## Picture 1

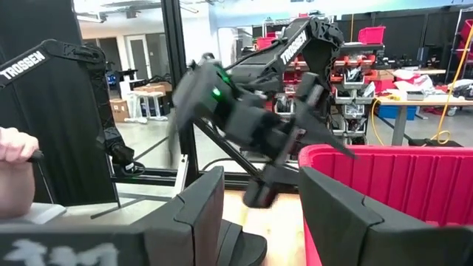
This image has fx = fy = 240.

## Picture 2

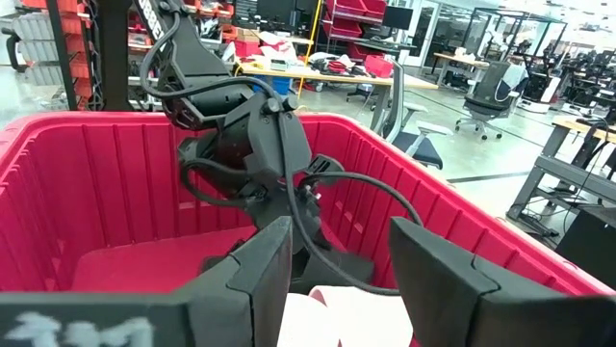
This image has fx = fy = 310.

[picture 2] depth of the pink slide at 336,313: 34.3 cm
